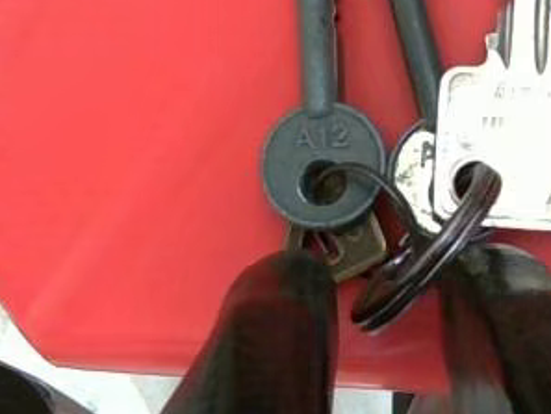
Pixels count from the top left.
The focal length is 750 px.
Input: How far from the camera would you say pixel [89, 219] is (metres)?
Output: Around 0.14 m.
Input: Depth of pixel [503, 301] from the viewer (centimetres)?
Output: I'd say 8 cm.
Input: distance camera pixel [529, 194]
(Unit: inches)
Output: That's 4 in.
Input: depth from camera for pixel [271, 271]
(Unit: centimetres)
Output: Maybe 9 cm.
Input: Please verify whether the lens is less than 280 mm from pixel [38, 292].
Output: yep
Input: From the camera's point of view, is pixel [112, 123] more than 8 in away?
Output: nope
